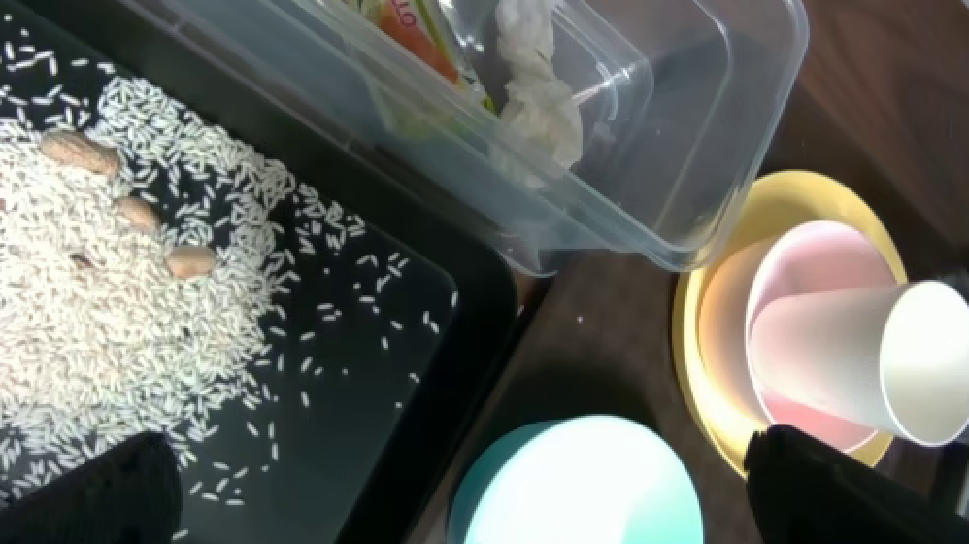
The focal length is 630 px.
**Question:** Fingertips to the yellow plate at column 793, row 197, what's the distance? A rough figure will do. Answer in a sentence.
**Answer:** That's about 0.34 meters.

